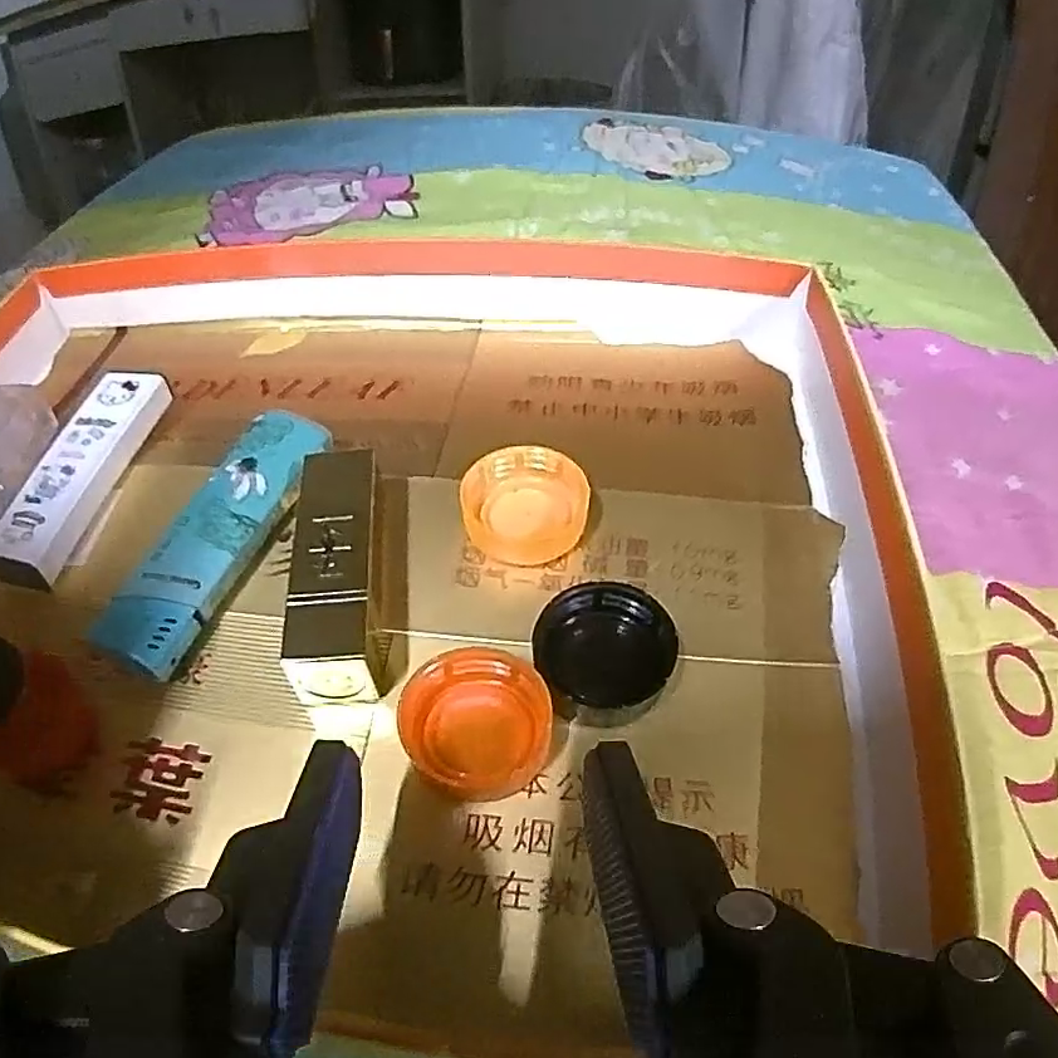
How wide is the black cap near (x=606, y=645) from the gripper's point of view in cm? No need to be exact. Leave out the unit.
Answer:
3
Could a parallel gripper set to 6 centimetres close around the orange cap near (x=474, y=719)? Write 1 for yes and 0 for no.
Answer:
1
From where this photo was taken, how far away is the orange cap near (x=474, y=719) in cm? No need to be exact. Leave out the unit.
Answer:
15
